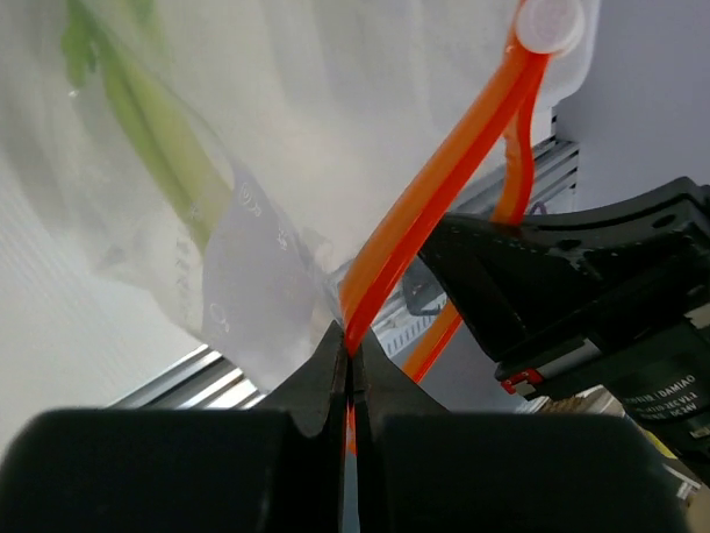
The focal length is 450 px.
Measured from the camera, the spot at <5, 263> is 30 centimeters away.
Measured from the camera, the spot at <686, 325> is 15 centimeters away.
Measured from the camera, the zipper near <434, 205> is 13 centimeters away.
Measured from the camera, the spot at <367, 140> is 46 centimeters away.
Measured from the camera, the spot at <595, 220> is 19 centimeters away.
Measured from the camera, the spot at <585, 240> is 18 centimeters away.
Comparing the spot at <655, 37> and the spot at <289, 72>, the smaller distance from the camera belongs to the spot at <289, 72>.
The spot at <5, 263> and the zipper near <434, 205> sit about 30 centimeters from each other.
